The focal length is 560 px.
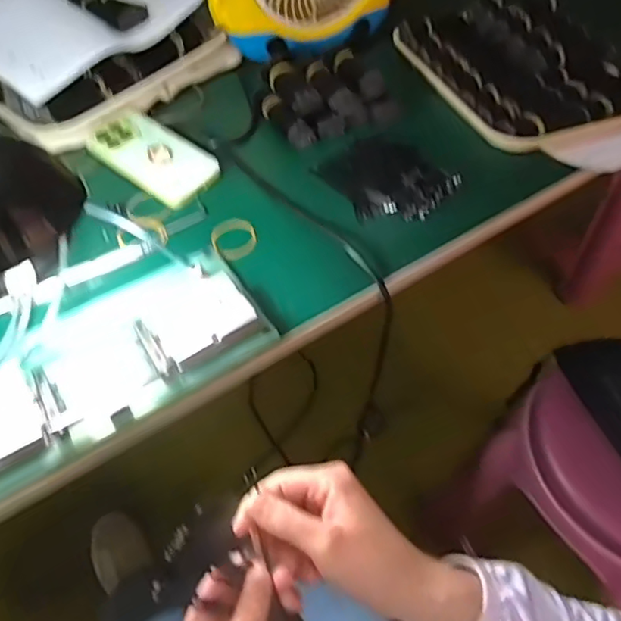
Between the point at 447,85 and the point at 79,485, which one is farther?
the point at 79,485

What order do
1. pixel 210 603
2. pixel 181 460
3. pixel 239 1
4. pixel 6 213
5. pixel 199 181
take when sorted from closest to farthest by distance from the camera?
1. pixel 6 213
2. pixel 210 603
3. pixel 199 181
4. pixel 239 1
5. pixel 181 460

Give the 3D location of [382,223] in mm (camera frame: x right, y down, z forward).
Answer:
(71, -91, 567)

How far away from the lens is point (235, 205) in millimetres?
578

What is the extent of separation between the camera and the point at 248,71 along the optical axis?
74.5cm

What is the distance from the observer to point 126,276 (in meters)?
0.529

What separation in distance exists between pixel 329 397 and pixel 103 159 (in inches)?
32.08

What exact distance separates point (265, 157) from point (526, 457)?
0.513m

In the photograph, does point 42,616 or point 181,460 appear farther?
point 181,460

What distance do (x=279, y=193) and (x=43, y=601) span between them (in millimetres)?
777

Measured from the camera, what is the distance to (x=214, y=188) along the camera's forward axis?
0.595 metres

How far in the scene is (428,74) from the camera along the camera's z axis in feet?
2.320

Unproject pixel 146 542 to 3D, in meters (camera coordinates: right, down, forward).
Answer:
(-0.290, 0.394, 1.042)

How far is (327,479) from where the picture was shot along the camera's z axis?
1.221 feet

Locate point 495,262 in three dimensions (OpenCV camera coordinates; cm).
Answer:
(45.5, -13.1, 141.9)

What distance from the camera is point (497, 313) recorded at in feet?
4.871

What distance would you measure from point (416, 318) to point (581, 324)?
24.24 inches

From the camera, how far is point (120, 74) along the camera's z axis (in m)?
0.629

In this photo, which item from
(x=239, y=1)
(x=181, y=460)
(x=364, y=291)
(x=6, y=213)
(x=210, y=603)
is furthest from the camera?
(x=181, y=460)

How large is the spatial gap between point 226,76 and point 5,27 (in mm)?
275

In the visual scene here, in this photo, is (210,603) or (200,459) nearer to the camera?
(210,603)

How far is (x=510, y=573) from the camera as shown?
1.242 feet

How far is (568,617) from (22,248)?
0.397 metres
